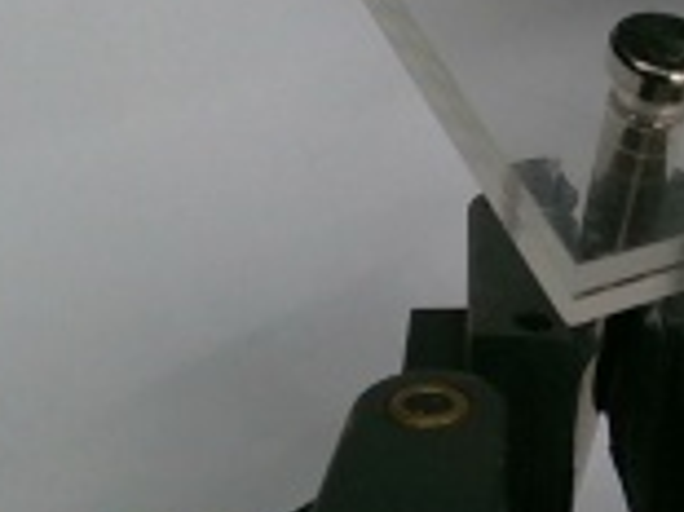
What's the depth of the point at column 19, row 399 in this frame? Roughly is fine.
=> Its depth is about 13 centimetres.
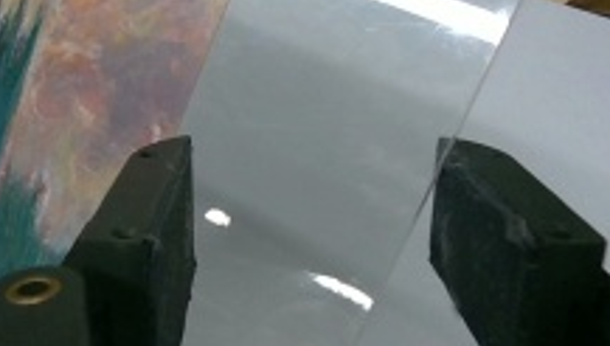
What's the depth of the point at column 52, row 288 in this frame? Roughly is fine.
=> Its depth is about 6 centimetres.
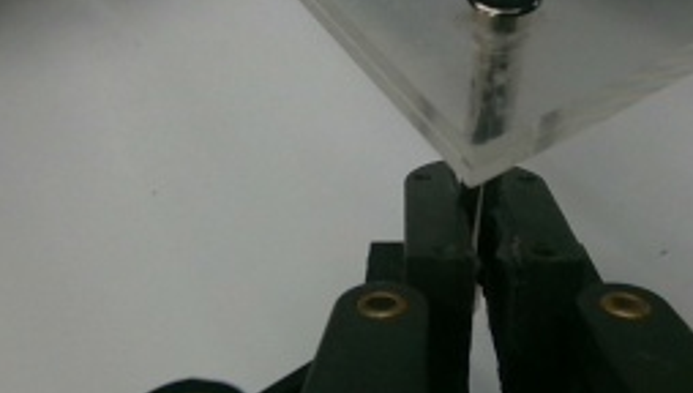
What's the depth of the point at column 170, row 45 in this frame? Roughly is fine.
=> Its depth is about 21 centimetres.
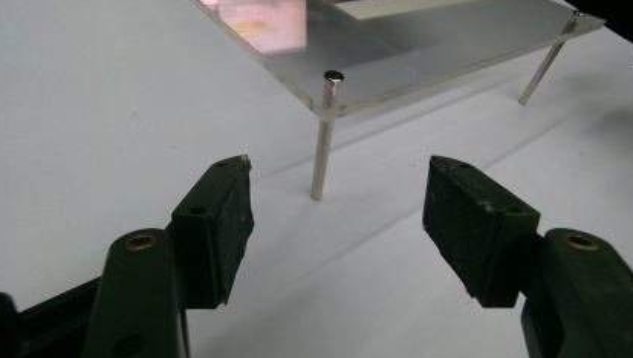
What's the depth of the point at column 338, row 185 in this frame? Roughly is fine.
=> Its depth is about 18 centimetres.
